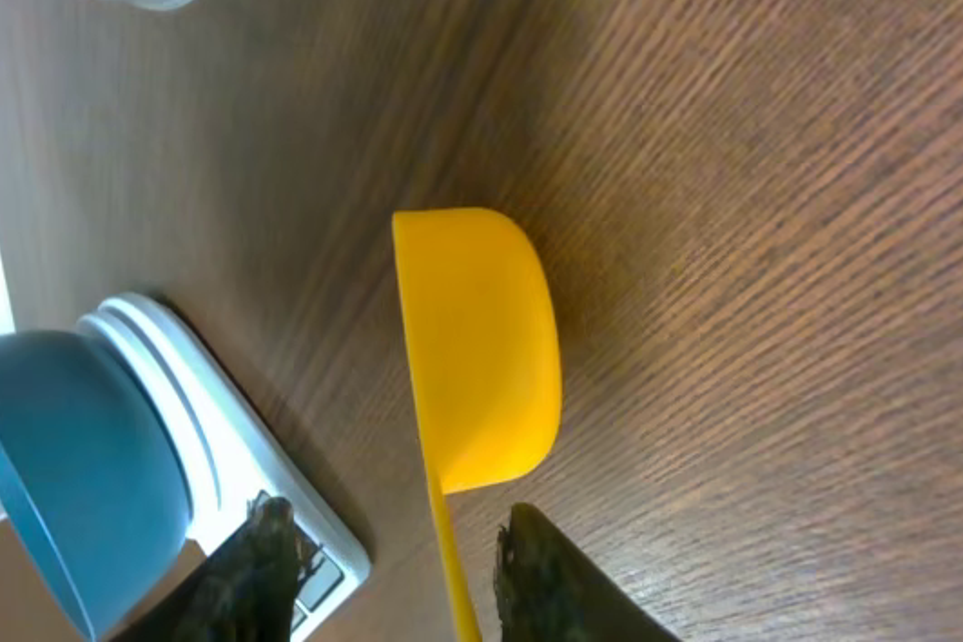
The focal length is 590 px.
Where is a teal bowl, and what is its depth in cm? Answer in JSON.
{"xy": [57, 414], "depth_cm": 25.3}
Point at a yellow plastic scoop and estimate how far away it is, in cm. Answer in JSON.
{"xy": [472, 285], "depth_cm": 12.3}
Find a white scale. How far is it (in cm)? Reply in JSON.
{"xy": [234, 461], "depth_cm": 28.4}
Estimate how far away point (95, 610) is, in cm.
25.5
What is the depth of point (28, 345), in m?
0.280
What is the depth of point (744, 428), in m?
0.129
